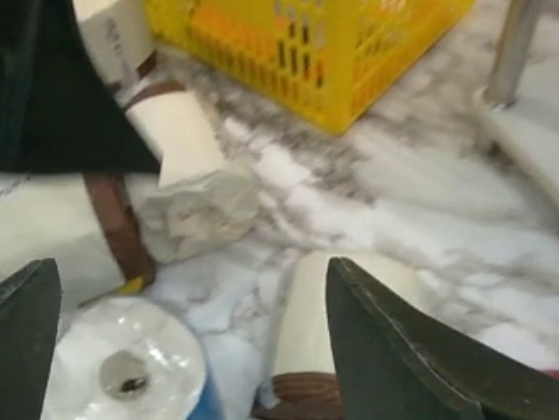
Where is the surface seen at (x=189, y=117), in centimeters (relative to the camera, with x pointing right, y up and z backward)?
(-7.5, 7.7, -54.3)

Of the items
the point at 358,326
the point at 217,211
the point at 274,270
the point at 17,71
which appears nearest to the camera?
the point at 358,326

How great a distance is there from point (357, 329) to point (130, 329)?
35.0cm

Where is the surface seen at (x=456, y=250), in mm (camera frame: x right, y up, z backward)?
(150, -34, -584)

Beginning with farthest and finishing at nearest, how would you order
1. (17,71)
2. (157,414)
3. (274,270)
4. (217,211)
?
(274,270)
(217,211)
(157,414)
(17,71)

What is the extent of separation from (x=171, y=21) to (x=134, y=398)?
0.44 meters

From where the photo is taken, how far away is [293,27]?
564mm

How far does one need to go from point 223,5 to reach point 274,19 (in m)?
0.07

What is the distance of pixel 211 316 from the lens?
0.56 metres

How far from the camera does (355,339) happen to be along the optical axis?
0.12 m

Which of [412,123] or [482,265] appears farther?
[412,123]

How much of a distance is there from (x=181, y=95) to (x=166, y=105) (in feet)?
0.06

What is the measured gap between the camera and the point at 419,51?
2.266 ft

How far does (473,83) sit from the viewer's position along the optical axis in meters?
0.70

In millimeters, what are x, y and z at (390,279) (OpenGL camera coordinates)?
(74, -46, -455)

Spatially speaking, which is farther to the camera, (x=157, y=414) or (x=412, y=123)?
(x=412, y=123)

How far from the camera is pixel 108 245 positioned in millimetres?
501

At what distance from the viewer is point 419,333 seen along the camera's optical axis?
0.10 meters

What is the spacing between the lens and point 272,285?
0.57 metres

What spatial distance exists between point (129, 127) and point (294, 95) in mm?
361

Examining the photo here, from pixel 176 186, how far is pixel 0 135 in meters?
0.24

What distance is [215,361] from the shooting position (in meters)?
0.54

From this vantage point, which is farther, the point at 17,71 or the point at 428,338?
the point at 17,71
